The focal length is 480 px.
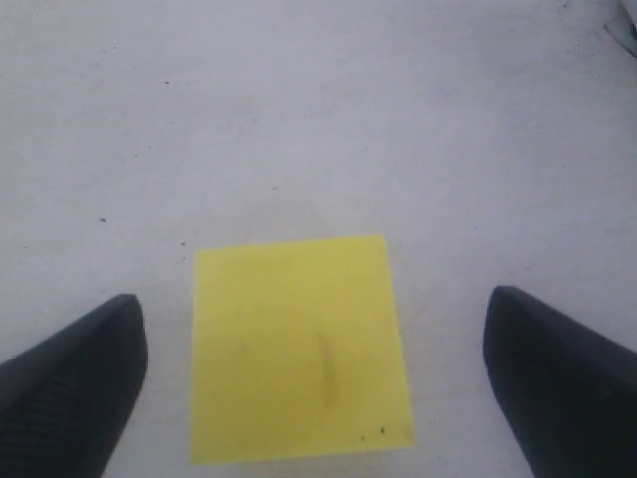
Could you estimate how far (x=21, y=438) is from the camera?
0.07 m

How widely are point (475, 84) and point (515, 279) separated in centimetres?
10.5

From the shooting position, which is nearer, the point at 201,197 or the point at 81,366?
the point at 81,366

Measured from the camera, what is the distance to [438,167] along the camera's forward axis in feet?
0.75

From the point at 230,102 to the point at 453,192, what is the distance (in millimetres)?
121

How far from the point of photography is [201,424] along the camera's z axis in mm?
129

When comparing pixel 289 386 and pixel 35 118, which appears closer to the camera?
pixel 289 386

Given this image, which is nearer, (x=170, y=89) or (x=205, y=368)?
(x=205, y=368)

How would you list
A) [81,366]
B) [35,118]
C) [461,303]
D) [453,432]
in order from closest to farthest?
[81,366], [453,432], [461,303], [35,118]

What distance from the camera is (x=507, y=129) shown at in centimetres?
23.7

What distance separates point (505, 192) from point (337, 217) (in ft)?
0.26

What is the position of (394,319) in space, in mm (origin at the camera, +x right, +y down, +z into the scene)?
(24, 30, 140)

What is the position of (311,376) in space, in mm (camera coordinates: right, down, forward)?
(0, 44, 134)

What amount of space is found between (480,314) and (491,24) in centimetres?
16.4

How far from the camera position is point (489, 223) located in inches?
8.52

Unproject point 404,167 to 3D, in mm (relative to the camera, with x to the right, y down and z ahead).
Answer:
(45, -24, 230)

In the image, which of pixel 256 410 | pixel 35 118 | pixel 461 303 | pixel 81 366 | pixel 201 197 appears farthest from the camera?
pixel 35 118

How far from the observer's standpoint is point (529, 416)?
93 mm

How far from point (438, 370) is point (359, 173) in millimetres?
94

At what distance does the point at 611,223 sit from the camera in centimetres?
21.5

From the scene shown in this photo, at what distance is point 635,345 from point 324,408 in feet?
0.46

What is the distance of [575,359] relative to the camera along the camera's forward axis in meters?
0.08

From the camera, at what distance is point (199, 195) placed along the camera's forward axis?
0.742 feet
